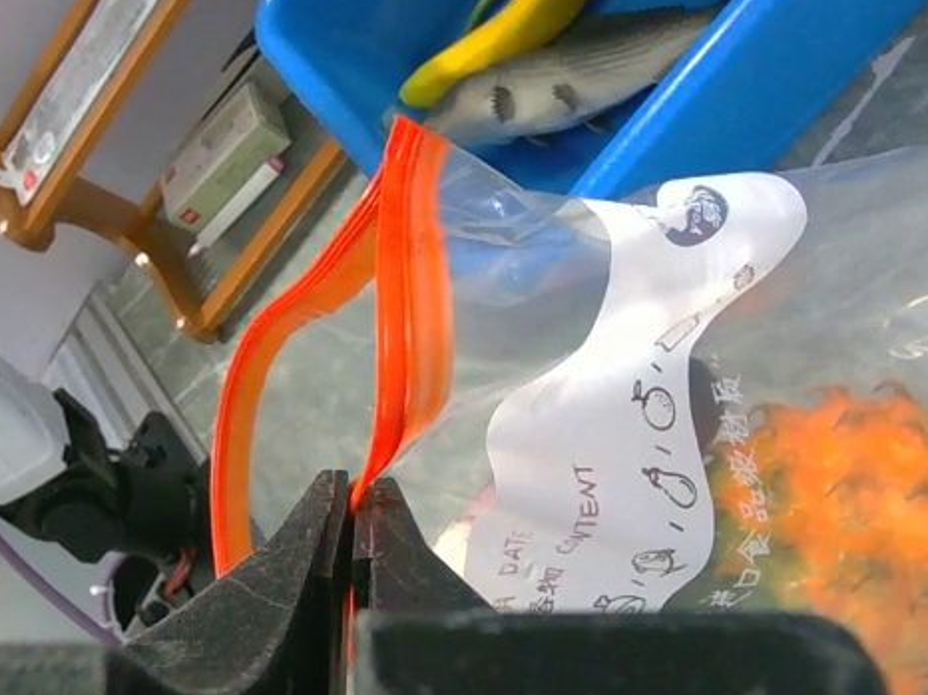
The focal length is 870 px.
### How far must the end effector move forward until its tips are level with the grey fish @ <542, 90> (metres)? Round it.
About 0.34 m, forward only.

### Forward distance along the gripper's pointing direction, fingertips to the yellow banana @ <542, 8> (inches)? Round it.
16 in from the fingertips.

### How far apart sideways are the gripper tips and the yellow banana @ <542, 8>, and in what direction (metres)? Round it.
Should be 0.09 m right.

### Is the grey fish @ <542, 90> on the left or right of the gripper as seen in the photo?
Right, as far as I can tell.

